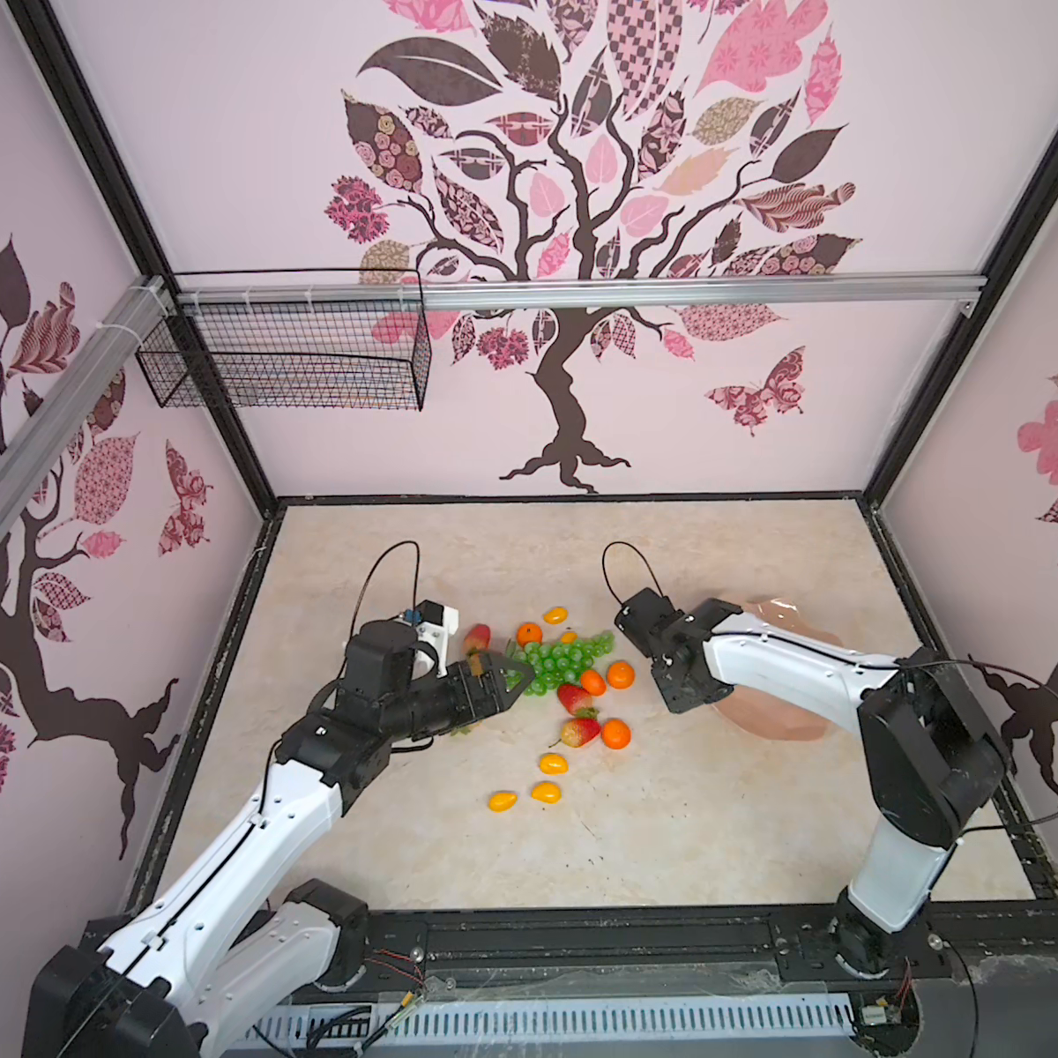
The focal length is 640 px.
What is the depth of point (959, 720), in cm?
49.8
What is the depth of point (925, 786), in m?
0.471
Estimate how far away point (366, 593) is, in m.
0.600
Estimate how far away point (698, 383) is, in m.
1.100
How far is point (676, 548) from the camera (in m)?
1.164
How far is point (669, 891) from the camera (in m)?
0.803
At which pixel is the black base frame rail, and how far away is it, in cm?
(1014, 970), 74.5 cm
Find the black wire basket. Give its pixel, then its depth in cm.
(257, 327), 94.3 cm
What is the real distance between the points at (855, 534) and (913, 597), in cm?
14.9
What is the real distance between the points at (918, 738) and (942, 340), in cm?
81.3
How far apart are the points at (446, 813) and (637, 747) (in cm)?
28.3
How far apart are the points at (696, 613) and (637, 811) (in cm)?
33.7
